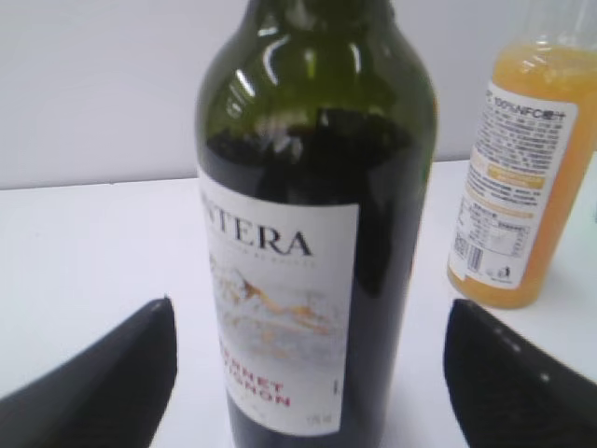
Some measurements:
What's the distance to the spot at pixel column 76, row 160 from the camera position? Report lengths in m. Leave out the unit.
0.39
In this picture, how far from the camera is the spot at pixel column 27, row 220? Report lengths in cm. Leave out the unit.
33
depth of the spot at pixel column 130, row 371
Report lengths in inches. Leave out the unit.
4
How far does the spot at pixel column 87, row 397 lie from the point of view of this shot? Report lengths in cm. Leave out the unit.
7
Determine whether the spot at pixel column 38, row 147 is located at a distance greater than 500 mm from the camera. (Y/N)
N
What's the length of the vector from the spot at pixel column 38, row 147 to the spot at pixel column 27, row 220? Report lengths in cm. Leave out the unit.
8
